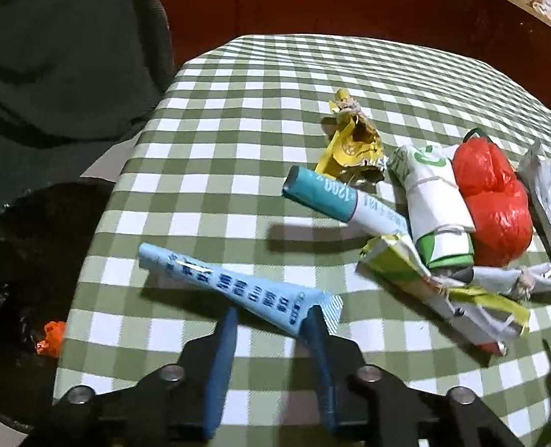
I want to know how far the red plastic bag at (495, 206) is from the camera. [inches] The depth is 5 in.
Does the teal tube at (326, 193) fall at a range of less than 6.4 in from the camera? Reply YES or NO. YES
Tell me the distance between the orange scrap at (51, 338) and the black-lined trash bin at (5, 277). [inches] They're about 3 in apart.
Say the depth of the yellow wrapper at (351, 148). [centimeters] 17 cm.
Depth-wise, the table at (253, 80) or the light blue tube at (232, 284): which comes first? It looks like the light blue tube is nearer.
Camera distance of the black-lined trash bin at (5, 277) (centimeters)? The black-lined trash bin at (5, 277) sits about 22 cm away.
